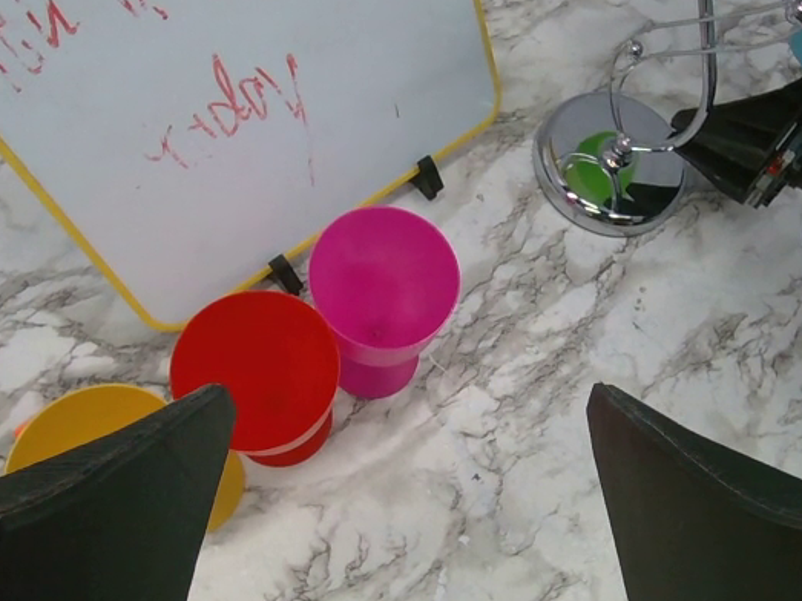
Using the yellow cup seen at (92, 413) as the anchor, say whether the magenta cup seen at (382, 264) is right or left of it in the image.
Right
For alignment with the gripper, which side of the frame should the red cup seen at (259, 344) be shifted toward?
Right
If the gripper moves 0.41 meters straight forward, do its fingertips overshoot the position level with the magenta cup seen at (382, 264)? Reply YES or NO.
YES
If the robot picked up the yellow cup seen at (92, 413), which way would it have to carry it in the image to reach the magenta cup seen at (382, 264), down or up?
Up
